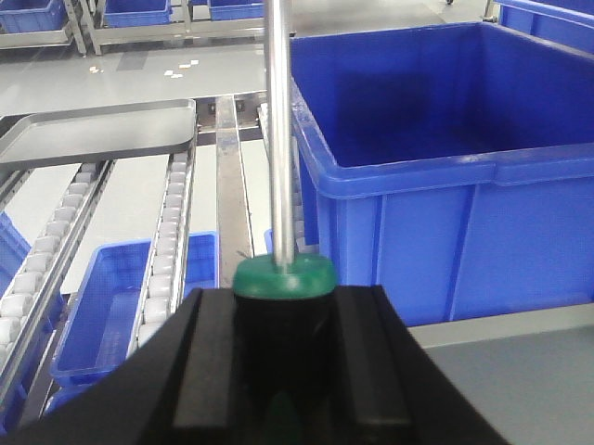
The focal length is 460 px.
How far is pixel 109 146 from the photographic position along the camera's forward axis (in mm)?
802

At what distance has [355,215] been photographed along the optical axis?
332 millimetres

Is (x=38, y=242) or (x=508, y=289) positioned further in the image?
(x=38, y=242)

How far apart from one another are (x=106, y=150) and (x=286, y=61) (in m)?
0.71

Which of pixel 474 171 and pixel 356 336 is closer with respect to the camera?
pixel 356 336

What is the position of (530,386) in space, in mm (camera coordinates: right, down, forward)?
(181, 137, 346)

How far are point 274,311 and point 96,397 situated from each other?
1.55 inches

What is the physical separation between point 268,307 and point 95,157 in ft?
2.47

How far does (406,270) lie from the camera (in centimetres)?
36.7

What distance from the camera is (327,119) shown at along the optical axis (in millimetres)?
761

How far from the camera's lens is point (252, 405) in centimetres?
10.4

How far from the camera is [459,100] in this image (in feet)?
2.53

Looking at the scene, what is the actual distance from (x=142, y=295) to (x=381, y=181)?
305 millimetres

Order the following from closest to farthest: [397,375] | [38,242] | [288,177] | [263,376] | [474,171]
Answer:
[397,375], [263,376], [288,177], [474,171], [38,242]

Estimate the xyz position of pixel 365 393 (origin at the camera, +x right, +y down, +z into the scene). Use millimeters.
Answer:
(13, 32, 77)

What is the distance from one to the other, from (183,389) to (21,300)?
495 mm

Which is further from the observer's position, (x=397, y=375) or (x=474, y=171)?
(x=474, y=171)

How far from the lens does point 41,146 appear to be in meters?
0.83

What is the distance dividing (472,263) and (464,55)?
0.48 meters

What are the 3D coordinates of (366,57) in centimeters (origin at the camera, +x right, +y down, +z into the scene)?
(12.2, -22.7, 71.8)

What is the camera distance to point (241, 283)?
0.341ft

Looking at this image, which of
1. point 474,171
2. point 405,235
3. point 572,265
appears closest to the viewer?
point 474,171

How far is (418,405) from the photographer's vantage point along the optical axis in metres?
0.07
